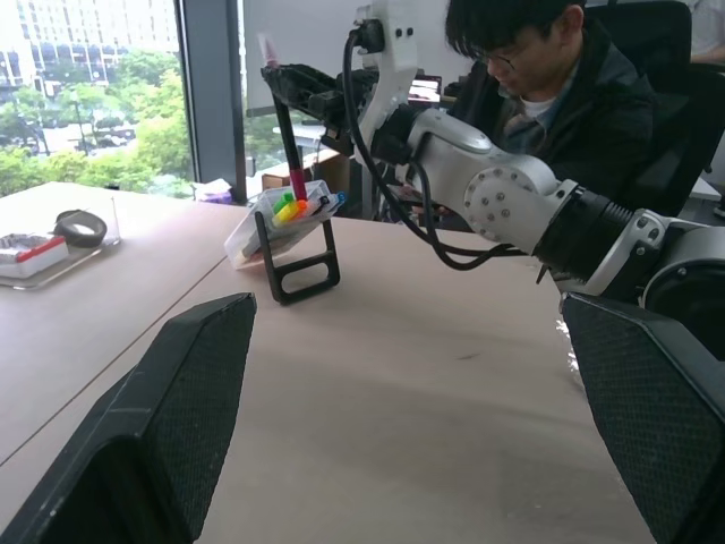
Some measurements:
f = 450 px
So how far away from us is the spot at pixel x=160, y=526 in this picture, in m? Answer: The camera is 0.061 m from the spot at pixel x=160, y=526.
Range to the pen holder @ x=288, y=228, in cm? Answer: Around 44.4 cm.
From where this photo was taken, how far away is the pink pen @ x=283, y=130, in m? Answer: Its depth is about 0.379 m.
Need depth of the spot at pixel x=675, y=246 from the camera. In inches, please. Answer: Its depth is about 9.3 in.
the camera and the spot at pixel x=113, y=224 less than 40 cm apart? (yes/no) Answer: No.
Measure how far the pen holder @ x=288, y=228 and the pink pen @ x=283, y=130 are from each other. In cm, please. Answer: Best guess: 10.0 cm.
